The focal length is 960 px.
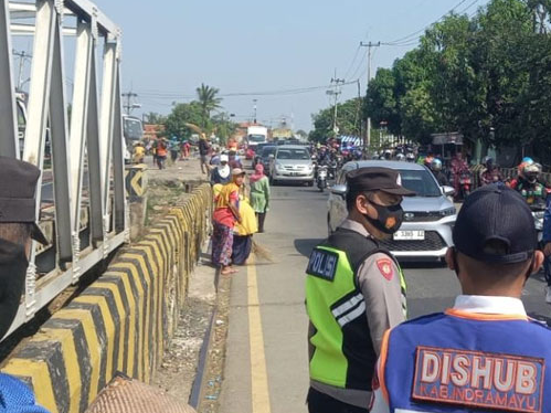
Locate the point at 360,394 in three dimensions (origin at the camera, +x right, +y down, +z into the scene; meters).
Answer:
(0.29, 0.65, 3.27)

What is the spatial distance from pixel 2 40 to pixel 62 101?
150 centimetres

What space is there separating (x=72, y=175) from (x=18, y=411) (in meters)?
5.55

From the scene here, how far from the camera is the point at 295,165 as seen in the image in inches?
1471

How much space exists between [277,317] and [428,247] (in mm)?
3713

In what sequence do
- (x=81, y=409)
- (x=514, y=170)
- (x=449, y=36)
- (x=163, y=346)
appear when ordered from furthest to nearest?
(x=449, y=36) → (x=514, y=170) → (x=163, y=346) → (x=81, y=409)

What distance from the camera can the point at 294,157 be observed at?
38.2 m

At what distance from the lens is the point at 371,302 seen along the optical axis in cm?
319

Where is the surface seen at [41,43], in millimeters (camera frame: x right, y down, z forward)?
(-1412, -988, 6096)

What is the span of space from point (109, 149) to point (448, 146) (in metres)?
40.4

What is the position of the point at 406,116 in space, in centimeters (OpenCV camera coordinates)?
(695, -475, 5044)

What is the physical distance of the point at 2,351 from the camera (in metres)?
6.05

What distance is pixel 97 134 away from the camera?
26.0ft

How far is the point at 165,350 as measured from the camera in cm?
837

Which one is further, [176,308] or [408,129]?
[408,129]

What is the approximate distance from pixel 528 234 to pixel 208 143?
39.9 m

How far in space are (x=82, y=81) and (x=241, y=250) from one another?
704 centimetres

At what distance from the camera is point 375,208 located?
11.5 ft

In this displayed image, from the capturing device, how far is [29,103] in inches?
224

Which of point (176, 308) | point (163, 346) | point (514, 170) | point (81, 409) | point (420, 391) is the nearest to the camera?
point (420, 391)

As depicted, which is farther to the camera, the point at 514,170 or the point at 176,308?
the point at 514,170

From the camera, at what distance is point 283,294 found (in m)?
12.0

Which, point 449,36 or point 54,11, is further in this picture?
point 449,36
